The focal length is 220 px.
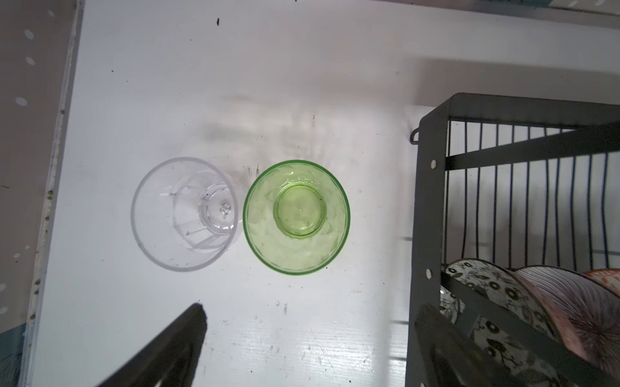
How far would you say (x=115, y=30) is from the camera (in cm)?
26.7

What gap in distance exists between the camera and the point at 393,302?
256 millimetres

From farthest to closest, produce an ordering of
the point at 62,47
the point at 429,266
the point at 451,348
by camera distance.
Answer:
1. the point at 62,47
2. the point at 429,266
3. the point at 451,348

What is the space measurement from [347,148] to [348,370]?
243 mm

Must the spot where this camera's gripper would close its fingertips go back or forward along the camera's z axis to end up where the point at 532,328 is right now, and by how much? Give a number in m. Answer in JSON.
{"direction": "forward", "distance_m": 0.020}

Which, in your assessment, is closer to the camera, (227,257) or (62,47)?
(227,257)

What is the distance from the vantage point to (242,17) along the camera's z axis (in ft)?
0.88

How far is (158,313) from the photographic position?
255 mm

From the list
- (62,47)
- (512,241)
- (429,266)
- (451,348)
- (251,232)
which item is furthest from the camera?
(62,47)

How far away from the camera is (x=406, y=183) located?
26.2 cm

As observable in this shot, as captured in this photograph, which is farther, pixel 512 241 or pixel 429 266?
pixel 512 241

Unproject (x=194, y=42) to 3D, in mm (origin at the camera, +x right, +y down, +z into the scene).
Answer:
(-141, -169, 267)

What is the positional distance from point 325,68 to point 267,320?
0.29 meters

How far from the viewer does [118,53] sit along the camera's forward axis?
10.48 inches

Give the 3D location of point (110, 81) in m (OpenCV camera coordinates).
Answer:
(-0.242, -0.122, 0.265)

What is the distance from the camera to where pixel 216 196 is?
25.9 cm

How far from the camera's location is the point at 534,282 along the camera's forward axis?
0.21m

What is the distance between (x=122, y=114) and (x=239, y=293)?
246mm

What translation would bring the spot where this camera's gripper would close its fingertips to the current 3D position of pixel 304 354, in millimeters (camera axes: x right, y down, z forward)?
(-4, 130, 159)

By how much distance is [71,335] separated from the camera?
253 mm

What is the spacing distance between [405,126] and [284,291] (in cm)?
23.5

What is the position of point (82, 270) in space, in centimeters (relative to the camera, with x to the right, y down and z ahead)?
(-26.7, 9.1, 25.6)

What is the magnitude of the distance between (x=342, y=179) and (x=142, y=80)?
0.877 feet

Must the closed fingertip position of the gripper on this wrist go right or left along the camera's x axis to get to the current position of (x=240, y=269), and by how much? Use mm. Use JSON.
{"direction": "left", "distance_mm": 80}

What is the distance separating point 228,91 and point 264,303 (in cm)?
24.2

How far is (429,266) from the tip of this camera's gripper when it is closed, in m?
0.15

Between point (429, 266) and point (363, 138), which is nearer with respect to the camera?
point (429, 266)
